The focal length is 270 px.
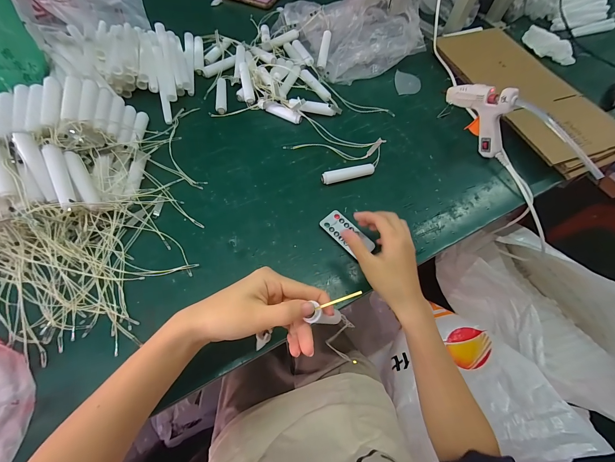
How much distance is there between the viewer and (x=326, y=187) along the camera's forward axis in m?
0.447

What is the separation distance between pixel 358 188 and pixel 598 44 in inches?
37.12

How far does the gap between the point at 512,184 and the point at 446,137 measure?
0.469 feet

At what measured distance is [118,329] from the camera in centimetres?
32.9

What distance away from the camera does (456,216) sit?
0.435 metres

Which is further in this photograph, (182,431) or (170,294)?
(182,431)

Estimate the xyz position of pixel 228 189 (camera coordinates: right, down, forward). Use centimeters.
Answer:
(-12.8, -6.6, 43.5)

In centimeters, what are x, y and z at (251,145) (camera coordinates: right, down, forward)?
(-9.9, -15.2, 48.1)

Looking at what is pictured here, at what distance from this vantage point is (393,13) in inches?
23.01

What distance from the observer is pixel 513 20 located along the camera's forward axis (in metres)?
0.778

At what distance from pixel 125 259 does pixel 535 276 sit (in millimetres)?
1035

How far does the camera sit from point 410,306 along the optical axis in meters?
0.303

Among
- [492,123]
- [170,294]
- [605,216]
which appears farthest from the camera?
[605,216]

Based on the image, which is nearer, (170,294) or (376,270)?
(376,270)

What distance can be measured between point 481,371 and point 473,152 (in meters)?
0.414

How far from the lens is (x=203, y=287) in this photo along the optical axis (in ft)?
1.176

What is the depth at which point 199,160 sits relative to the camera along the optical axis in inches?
18.14

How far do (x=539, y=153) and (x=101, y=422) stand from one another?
0.708 m

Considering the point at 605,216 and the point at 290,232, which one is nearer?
the point at 290,232

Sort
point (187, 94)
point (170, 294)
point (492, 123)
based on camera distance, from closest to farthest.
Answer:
point (170, 294) < point (492, 123) < point (187, 94)

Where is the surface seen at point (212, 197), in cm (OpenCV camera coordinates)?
(-15.0, -5.3, 42.8)

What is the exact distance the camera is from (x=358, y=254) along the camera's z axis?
326mm

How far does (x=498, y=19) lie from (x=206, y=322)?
1.070 m
